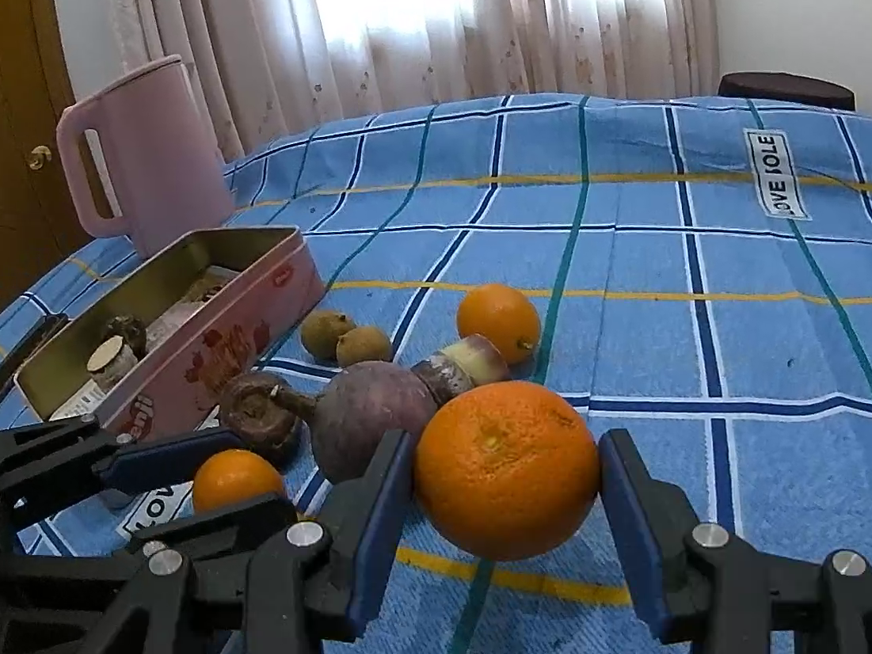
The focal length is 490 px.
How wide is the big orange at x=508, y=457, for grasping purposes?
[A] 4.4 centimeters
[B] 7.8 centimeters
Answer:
A
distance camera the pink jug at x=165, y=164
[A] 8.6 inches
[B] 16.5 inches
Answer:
B
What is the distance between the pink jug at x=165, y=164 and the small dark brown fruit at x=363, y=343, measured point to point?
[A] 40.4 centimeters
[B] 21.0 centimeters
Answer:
A
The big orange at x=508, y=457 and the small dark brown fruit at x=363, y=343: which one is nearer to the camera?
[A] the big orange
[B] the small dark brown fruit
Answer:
A
